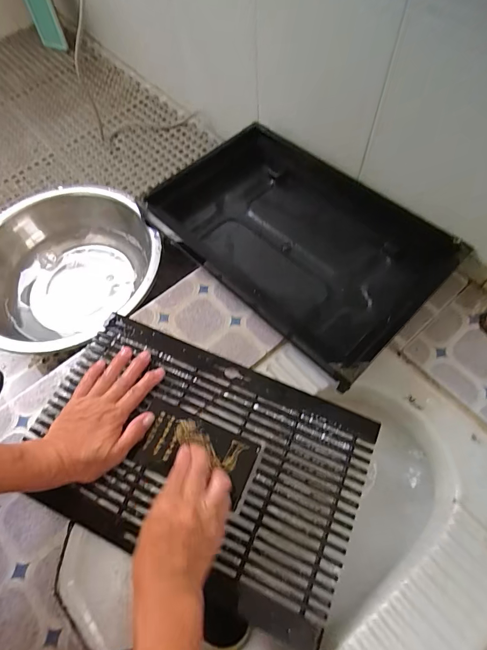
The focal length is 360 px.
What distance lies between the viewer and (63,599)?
0.381 meters

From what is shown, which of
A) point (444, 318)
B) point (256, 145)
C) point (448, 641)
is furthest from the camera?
point (256, 145)

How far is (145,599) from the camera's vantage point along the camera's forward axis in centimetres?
30.6

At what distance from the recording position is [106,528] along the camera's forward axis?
40.8 cm

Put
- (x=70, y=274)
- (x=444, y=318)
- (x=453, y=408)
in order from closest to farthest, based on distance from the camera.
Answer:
1. (x=453, y=408)
2. (x=444, y=318)
3. (x=70, y=274)

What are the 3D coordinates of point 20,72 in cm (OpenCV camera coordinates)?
(-64.0, -72.3, 103.5)

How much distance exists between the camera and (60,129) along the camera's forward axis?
90.2 cm

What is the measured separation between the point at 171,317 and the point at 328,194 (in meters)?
0.317

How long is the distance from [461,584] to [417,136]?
30.76 inches

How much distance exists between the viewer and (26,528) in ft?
1.357

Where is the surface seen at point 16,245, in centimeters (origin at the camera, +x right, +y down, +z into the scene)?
(-37.9, -13.3, 60.4)

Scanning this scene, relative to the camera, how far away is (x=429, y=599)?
37.1 cm

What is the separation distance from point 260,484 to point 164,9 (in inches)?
41.56

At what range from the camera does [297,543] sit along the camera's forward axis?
393 millimetres

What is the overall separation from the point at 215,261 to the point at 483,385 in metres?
0.406

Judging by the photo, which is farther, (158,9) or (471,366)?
(158,9)

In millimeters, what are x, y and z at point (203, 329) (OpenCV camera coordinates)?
(-57, 7, 520)

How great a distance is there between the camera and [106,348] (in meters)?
0.508

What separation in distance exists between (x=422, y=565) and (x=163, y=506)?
0.925ft

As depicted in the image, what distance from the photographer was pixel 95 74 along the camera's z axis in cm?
100.3

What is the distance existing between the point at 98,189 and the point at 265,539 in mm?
629

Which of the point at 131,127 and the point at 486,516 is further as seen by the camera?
the point at 131,127

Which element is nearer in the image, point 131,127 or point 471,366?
point 471,366
